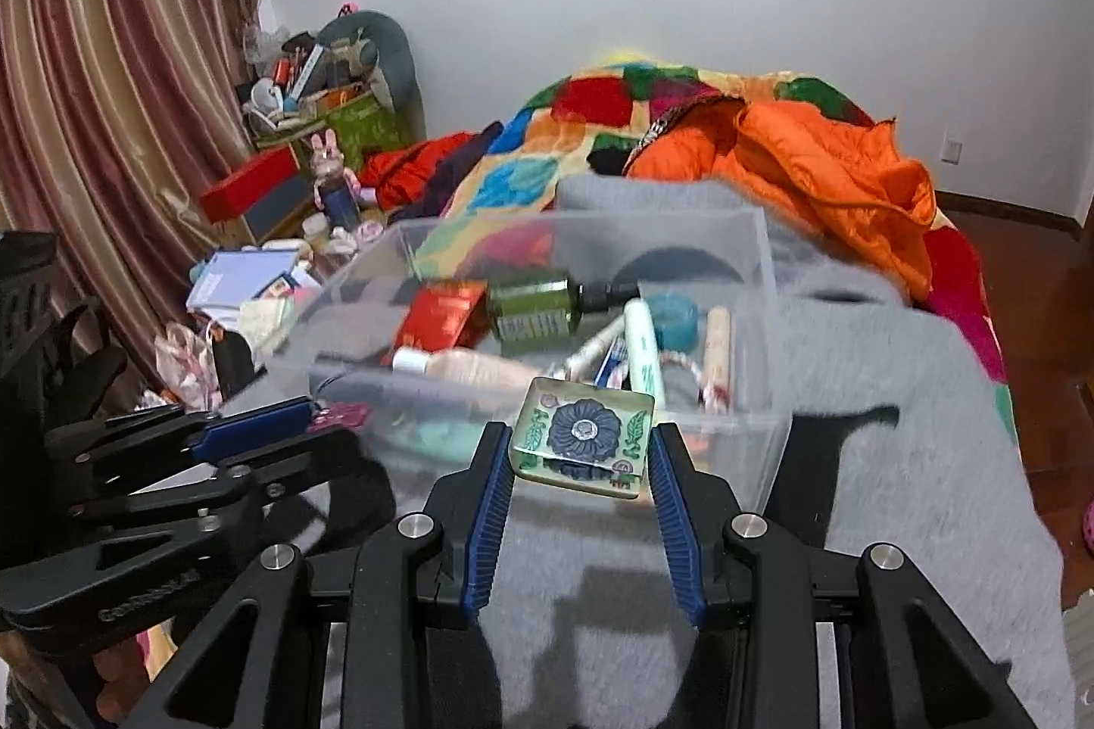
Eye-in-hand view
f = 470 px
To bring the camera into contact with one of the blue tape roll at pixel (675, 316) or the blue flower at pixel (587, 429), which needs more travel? the blue tape roll
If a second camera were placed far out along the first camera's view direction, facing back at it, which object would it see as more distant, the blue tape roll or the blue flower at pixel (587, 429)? the blue flower
